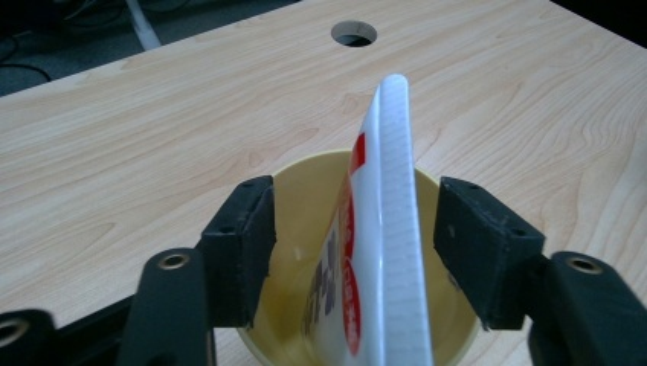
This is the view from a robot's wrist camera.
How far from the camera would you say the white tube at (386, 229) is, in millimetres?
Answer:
The white tube at (386, 229) sits about 50 mm away.
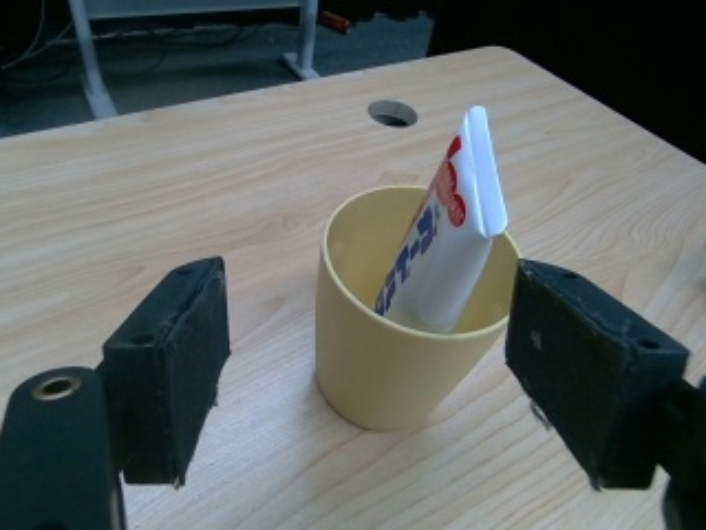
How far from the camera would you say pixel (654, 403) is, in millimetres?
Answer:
Pixel (654, 403) sits about 71 mm away.
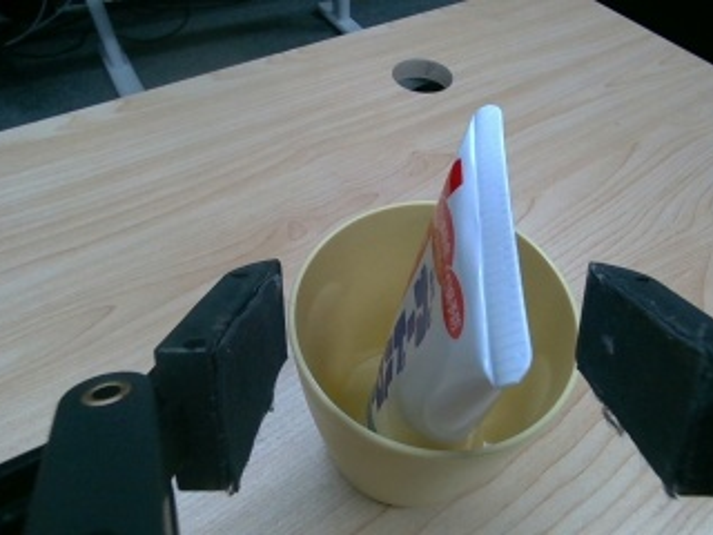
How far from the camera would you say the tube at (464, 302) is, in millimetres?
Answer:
The tube at (464, 302) sits about 80 mm away.
